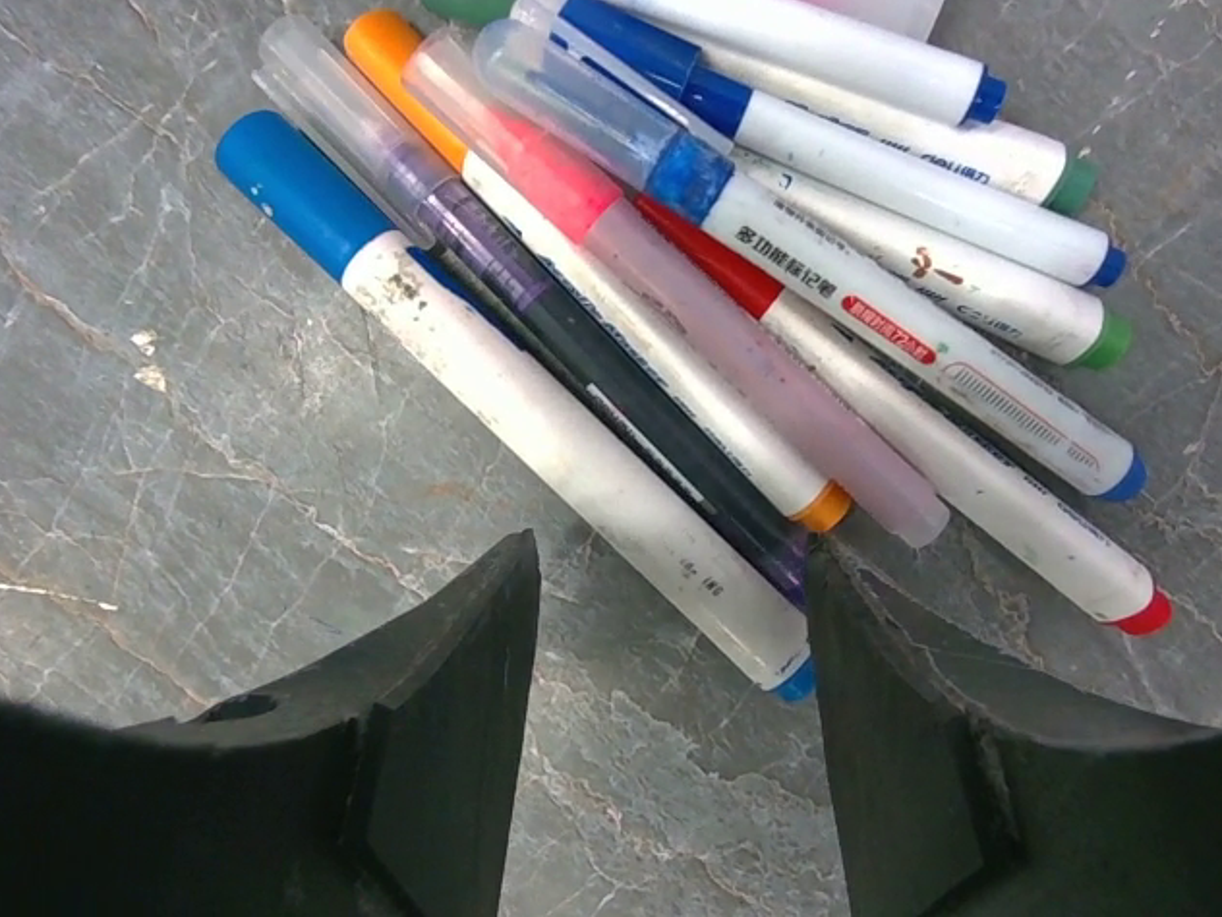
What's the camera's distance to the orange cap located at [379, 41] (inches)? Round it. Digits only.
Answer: 6
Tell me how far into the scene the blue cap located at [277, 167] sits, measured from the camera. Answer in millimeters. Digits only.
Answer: 146
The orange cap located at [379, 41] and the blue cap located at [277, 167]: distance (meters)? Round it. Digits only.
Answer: 0.03
